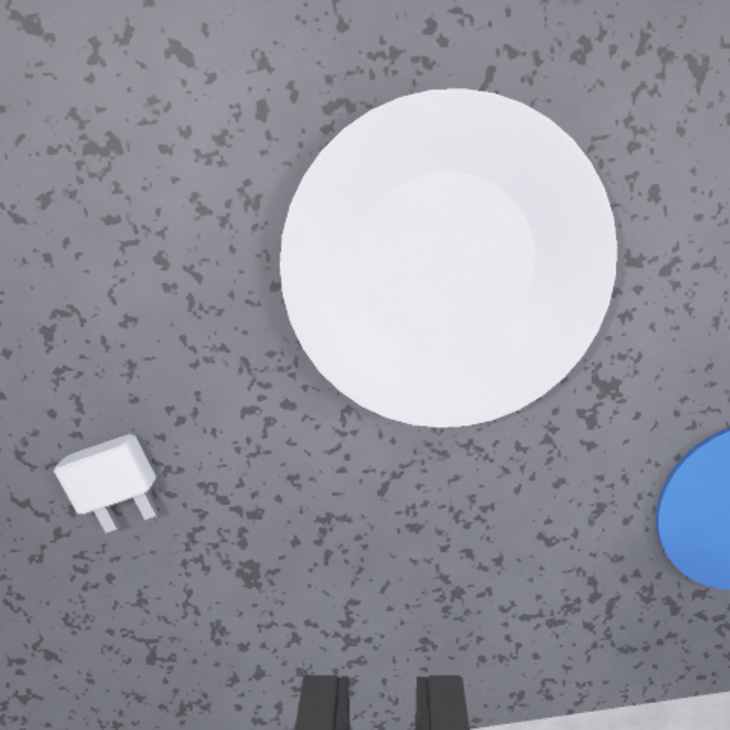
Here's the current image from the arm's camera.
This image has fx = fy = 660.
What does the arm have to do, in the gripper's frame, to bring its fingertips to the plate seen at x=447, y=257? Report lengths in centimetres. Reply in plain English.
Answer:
The fingertips need to go 3.0 centimeters right, 2.6 centimeters up and 23.8 centimeters forward.
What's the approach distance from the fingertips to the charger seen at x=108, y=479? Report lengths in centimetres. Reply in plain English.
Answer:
21.0 centimeters in the pointing direction.
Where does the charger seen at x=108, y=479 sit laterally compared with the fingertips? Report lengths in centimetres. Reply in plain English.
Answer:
13.7 centimeters left, roughly.
